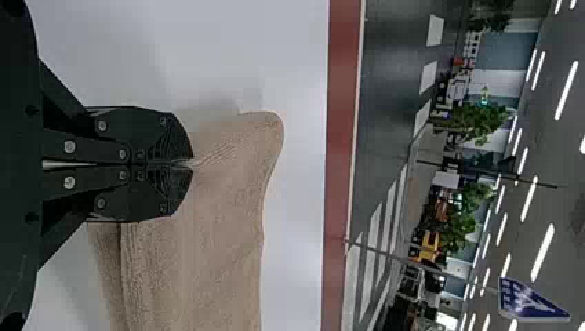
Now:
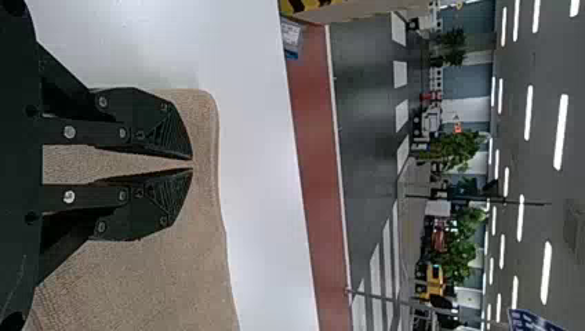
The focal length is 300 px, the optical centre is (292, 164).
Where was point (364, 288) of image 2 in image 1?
[362, 241]
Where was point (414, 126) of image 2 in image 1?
[439, 91]
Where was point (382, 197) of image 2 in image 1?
[393, 159]
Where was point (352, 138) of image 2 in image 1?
[373, 91]
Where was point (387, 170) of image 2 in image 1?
[402, 132]
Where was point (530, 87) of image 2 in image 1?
[575, 63]
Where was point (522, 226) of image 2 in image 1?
[528, 207]
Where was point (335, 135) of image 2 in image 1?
[357, 84]
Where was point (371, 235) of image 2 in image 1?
[376, 194]
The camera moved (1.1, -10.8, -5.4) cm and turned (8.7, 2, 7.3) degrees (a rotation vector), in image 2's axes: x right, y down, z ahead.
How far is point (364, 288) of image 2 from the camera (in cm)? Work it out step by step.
Match in image 1: (362, 241)
Lens distortion: small
With the camera's turn undone = (362, 241) rotated by (-8.7, -2, -7.3) degrees = (367, 281)
Shift in y = 281 - 288 = -7 px, too small to triangulate
Depth ≈ 422.1 cm
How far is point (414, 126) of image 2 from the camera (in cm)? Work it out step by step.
Match in image 1: (439, 91)
Lens distortion: small
With the camera's turn undone = (439, 91) rotated by (-8.7, -2, -7.3) degrees = (415, 122)
Shift in y = 122 - 126 = -4 px, too small to triangulate
Depth ≈ 905.9 cm
